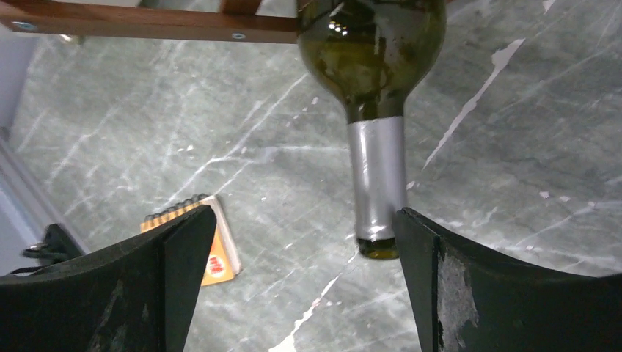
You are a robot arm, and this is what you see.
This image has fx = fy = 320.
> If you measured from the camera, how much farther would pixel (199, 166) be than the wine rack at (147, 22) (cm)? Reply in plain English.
With the wine rack at (147, 22) set to zero depth, pixel (199, 166) sits at 15.1 cm.
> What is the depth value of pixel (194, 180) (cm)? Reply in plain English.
The z-distance from the camera to pixel (194, 180) is 32.2 cm.
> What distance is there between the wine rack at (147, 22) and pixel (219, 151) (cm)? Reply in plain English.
The 3D distance between the wine rack at (147, 22) and pixel (219, 151) comes to 15.1 cm.
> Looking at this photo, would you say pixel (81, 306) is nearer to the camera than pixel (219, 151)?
Yes.
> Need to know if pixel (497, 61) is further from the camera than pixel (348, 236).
No.
